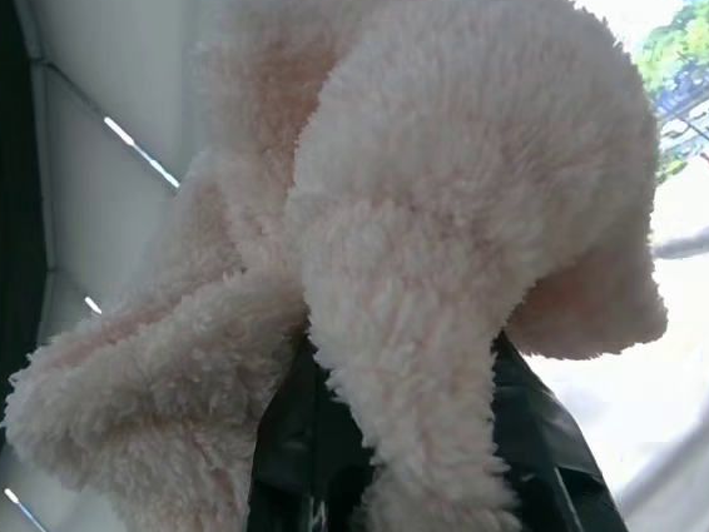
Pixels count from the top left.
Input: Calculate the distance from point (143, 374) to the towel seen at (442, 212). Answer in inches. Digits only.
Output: 2.0
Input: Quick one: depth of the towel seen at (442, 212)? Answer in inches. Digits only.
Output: 2.5
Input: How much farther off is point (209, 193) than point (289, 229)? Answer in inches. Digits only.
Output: 0.9
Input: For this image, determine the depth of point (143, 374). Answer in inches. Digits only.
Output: 2.9
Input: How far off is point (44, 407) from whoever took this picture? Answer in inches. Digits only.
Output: 2.9
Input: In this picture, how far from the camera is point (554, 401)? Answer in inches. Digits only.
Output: 2.5
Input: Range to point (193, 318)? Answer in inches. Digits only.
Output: 2.9
